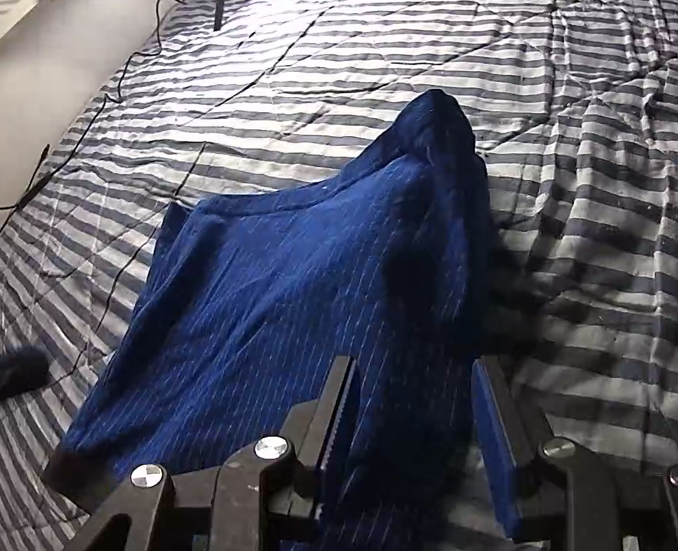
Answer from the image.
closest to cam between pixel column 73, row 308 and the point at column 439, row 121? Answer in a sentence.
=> That would be the point at column 439, row 121.
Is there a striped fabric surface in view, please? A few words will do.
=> Yes, there is one.
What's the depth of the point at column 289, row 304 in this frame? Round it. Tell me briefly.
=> Approximately 20cm.
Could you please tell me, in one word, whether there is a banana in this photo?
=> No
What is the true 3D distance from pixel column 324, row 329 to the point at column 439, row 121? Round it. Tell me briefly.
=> Best guess: 11cm.
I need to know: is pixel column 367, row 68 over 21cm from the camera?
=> yep
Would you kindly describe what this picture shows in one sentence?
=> A two-fingered gripper is positioned over a blue cloth item with thin, light lines, which lies on a wrinkled, grey-and-white striped cover with a dark cable to the left.
